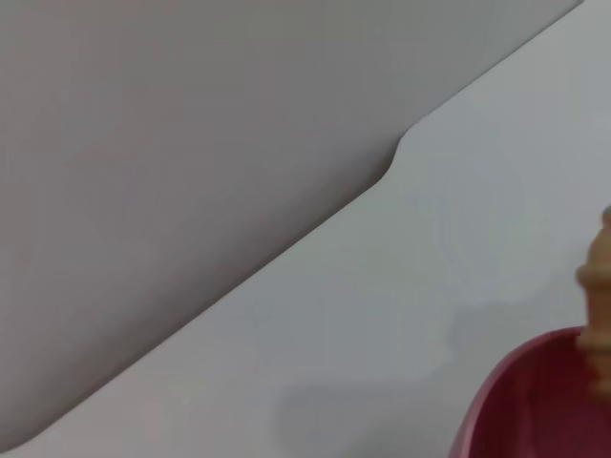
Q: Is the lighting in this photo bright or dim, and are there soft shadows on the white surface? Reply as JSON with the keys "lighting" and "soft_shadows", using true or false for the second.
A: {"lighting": "dim", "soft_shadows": true}
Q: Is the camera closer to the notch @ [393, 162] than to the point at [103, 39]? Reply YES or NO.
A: NO.
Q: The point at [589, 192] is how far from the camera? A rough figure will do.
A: 41 cm, roughly.
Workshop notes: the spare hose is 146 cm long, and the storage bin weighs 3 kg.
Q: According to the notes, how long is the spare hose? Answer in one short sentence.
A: The spare hose is 146 cm long.
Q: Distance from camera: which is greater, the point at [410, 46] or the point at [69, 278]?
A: The point at [410, 46] sits farther back.
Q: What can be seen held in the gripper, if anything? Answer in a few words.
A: Nothing visibly held
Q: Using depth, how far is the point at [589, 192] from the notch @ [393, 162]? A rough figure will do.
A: That's roughly 14 cm.
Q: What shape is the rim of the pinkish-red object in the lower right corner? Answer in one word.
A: Curved
